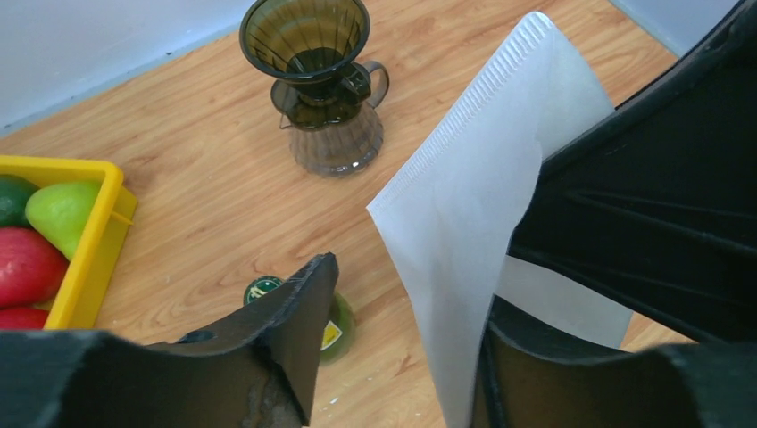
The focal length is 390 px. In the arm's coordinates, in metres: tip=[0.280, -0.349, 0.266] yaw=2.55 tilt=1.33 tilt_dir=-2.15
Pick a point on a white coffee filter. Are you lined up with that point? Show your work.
White coffee filter: pixel (482, 196)
Where the gripper would land if lowered straight down: (395, 344)
Offset right in the image ≈ 0.031 m
Offset up in the image ≈ 0.005 m
Image right, in the arm's axes = (cos(yaw), sin(yaw)) = (cos(2.55), sin(2.55)) = (-0.830, 0.558)
Image up, in the arm's axes = (-sin(yaw), cos(yaw)) = (-0.558, -0.830)
Move = offset right · image right + offset up · image up = 0.031 · (-0.830, 0.558) + 0.005 · (-0.558, -0.830) = (-0.029, 0.013) m
Goal = tip + move = (0.280, -0.349) + (-0.029, 0.013) = (0.251, -0.336) m
Distance to move = √((-0.029)² + 0.013²) = 0.032 m
Lined up (within 0.02 m)? 0.032 ≥ 0.02, so no
